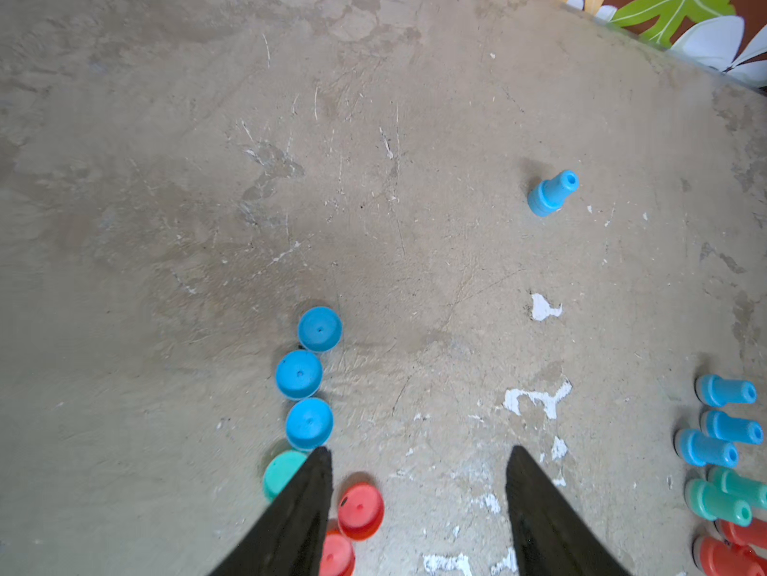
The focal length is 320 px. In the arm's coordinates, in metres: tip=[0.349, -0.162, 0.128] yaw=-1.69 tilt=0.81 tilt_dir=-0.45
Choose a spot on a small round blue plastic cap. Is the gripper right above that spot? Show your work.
Small round blue plastic cap: at (319, 325)
Where the gripper would land: (363, 423)
Offset right in the picture ≈ -0.030 m
Offset up in the picture ≈ 0.055 m
Picture right, in the arm's axes = (cos(yaw), sin(yaw)) = (cos(-1.69), sin(-1.69)) = (-0.119, -0.993)
Picture up, in the arm's axes = (-sin(yaw), cos(yaw)) = (0.993, -0.119)
Move = offset right · picture right + offset up · picture up = -0.030 · (-0.119, -0.993) + 0.055 · (0.993, -0.119) = (0.058, 0.023) m
Target = tip + move = (0.349, -0.162) + (0.058, 0.023) = (0.407, -0.139) m
Distance to move = √(0.058² + 0.023²) = 0.062 m
Lined up (within 0.02 m)? 0.062 ≥ 0.02, so no
